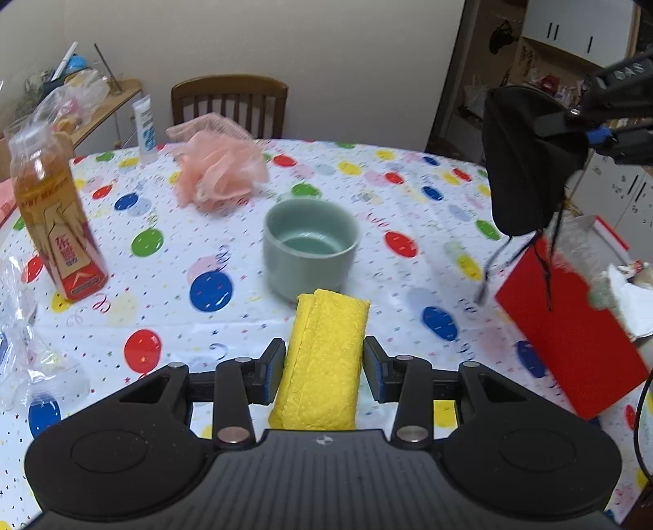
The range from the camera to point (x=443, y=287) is 33.0cm.
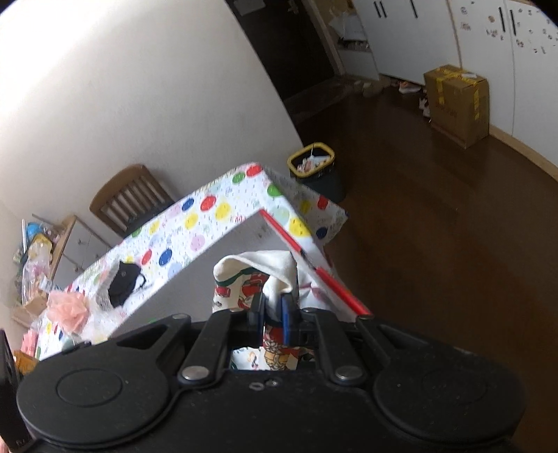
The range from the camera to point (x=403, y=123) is 155.4cm.
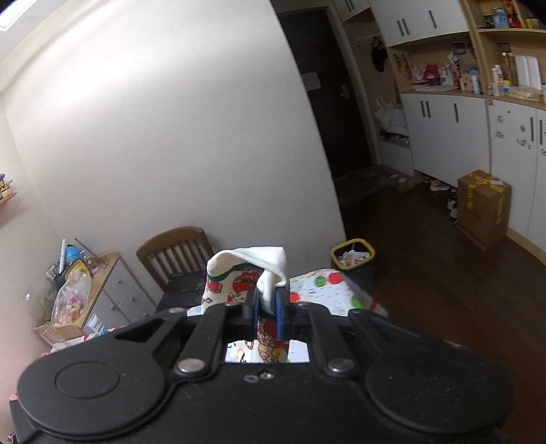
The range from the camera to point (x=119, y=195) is 113.4cm.
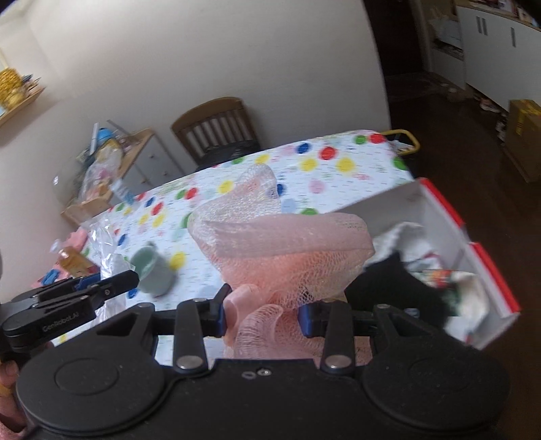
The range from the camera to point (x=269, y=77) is 103.6cm.
